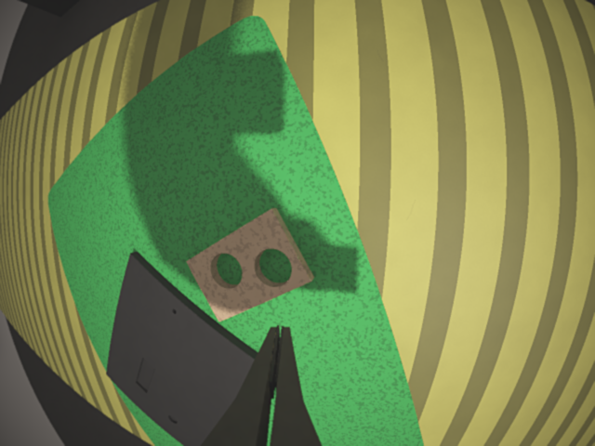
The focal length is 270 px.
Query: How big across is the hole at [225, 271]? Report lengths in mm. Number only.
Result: 24
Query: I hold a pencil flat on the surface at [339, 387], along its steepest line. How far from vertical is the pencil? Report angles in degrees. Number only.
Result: 90
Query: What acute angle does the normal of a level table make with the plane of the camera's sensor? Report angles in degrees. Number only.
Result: 74
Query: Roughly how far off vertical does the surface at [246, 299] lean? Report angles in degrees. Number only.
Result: 90
